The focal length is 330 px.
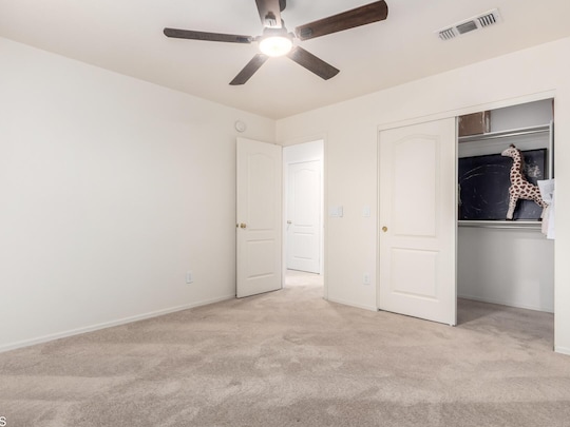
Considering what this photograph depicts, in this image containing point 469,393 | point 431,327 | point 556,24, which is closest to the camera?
point 469,393

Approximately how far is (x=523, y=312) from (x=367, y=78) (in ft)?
10.3

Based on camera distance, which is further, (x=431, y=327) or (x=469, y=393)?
(x=431, y=327)

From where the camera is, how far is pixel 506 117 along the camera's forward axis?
4022mm

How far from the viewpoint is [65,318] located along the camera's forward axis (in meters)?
2.83

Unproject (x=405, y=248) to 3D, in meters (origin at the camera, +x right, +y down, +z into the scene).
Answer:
(1.31, 0.38, 3.65)

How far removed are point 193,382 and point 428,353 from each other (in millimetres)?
1810

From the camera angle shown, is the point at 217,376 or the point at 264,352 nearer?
the point at 217,376

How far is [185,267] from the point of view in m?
3.76

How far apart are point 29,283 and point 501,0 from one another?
13.4 ft

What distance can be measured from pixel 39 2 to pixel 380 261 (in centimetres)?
375

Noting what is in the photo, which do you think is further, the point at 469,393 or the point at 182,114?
the point at 182,114

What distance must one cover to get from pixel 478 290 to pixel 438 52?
307 centimetres

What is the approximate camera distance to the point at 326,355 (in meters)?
2.57

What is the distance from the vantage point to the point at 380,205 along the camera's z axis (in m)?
3.82

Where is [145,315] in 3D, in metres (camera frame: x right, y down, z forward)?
(-1.48, 1.08, 3.39)

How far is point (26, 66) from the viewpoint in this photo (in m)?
2.64

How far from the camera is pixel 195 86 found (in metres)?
3.58

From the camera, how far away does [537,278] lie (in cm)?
397

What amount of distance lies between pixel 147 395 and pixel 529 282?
428cm

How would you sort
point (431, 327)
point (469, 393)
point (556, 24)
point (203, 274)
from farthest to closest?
point (203, 274) → point (431, 327) → point (556, 24) → point (469, 393)

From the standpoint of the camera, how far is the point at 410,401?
1.97 m

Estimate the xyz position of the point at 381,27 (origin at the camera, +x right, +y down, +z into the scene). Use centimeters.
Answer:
(71, -138, 249)
